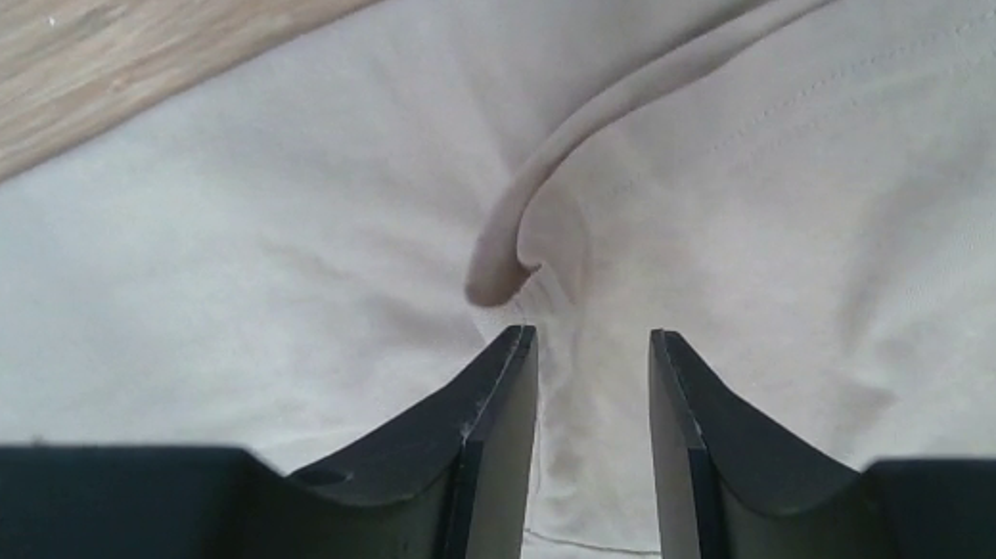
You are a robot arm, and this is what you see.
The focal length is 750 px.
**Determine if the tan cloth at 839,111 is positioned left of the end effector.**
no

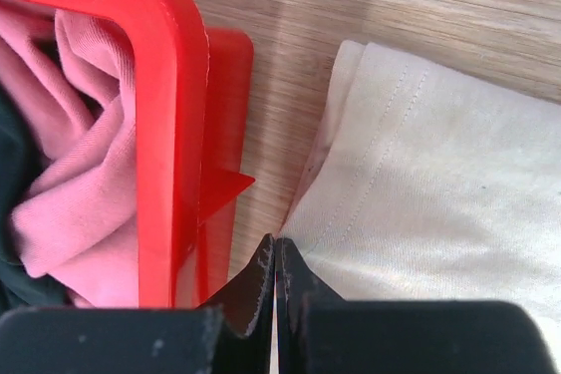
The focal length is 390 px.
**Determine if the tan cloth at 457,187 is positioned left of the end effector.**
no

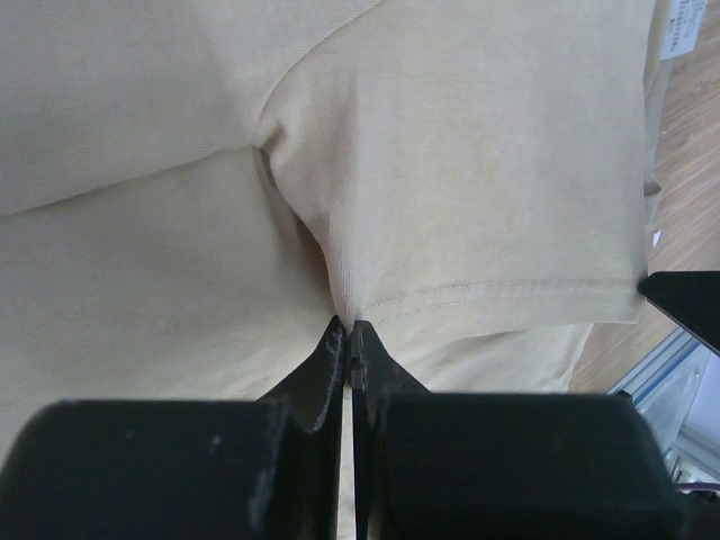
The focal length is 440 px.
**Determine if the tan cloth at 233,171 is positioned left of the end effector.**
yes

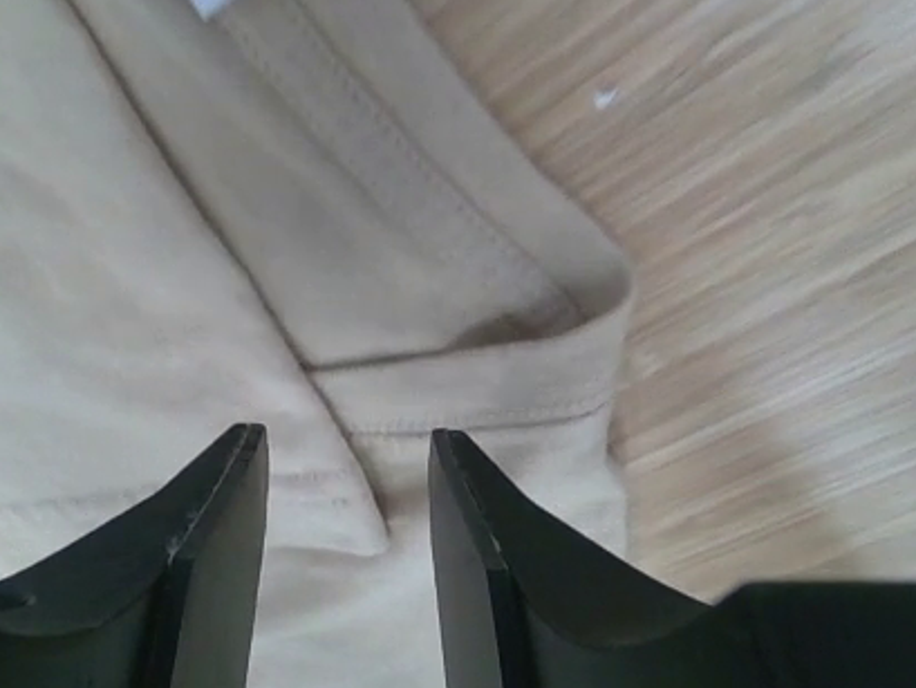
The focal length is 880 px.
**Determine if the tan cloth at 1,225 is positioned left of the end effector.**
yes

